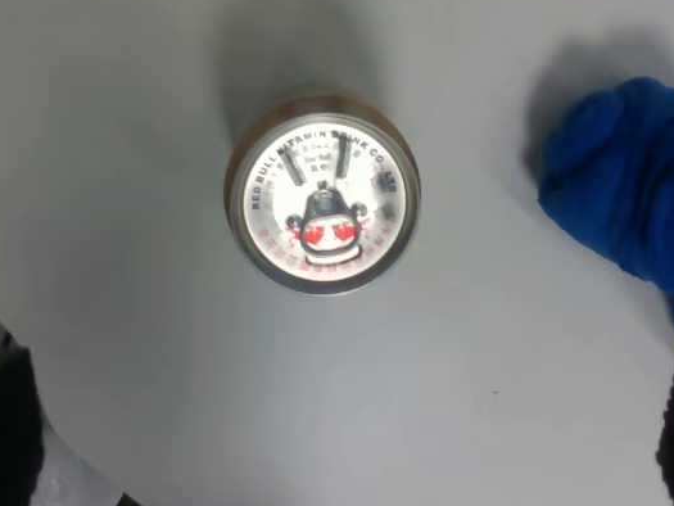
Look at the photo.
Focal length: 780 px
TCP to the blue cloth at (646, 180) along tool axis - 6.4in
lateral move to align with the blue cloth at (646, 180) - Right by 4.5in
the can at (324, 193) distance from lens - 9.5in
